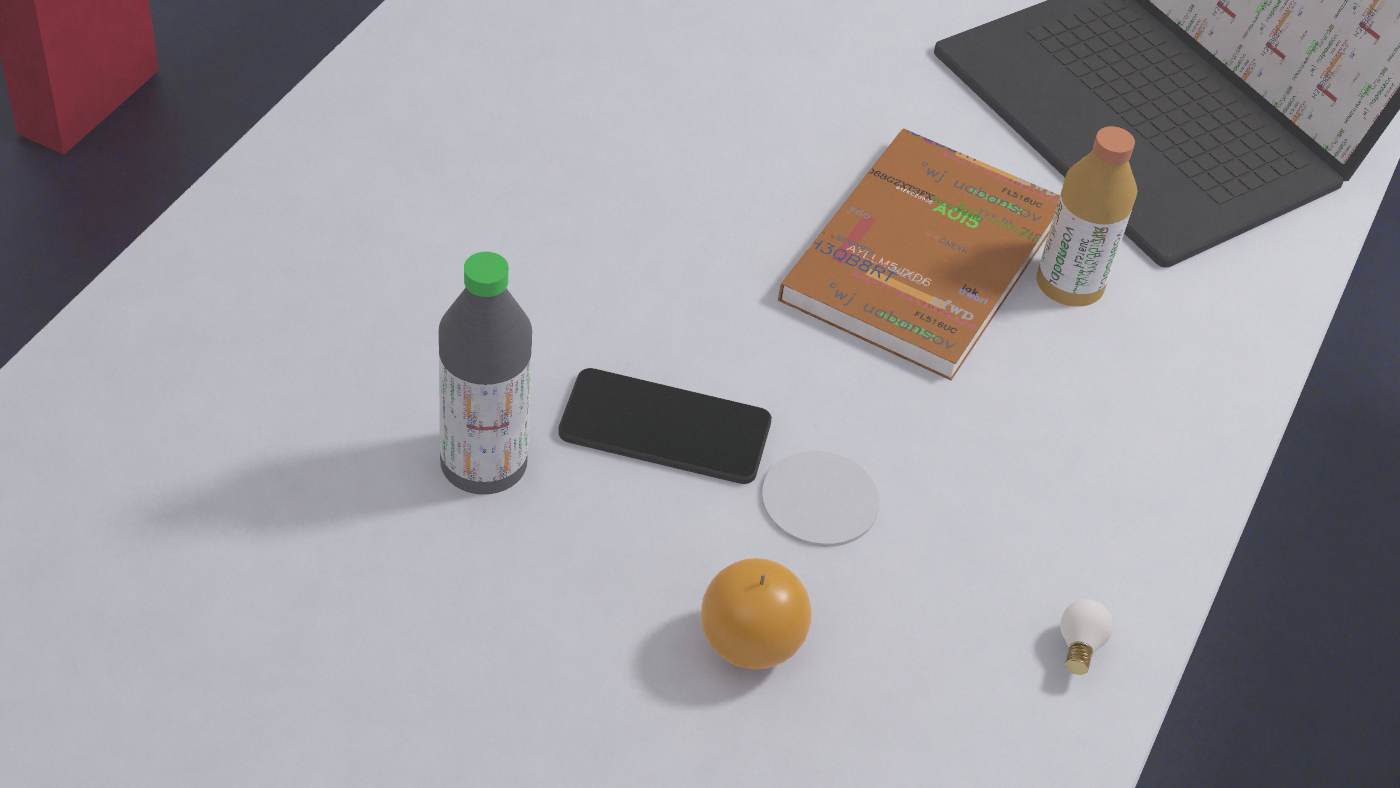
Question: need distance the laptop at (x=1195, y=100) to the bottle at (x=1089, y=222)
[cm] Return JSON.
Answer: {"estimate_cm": 31}

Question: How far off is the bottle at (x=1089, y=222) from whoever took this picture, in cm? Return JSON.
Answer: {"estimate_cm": 162}

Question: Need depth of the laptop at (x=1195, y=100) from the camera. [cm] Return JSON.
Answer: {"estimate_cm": 186}

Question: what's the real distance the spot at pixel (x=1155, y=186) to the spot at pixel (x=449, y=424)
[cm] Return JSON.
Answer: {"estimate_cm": 69}

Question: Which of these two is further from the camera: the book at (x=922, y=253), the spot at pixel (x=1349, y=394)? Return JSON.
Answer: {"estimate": "spot at pixel (x=1349, y=394)"}

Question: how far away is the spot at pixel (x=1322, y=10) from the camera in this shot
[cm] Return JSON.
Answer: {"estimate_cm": 181}

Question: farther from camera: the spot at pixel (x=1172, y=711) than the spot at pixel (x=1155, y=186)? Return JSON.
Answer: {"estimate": true}

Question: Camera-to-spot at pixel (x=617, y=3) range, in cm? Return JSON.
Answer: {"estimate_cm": 190}

